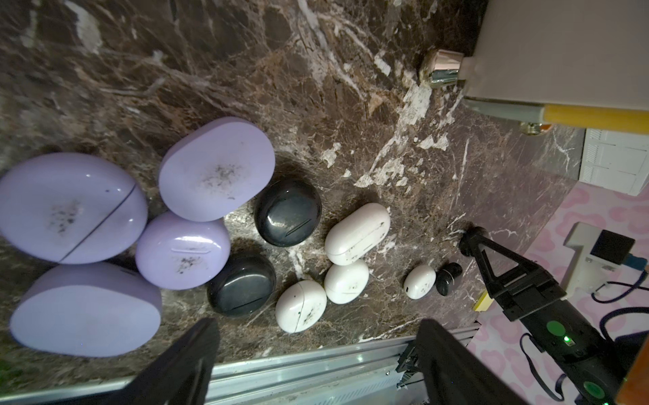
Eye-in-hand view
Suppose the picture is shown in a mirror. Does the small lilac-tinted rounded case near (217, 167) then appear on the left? No
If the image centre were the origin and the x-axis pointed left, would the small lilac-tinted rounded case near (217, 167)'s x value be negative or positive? Positive
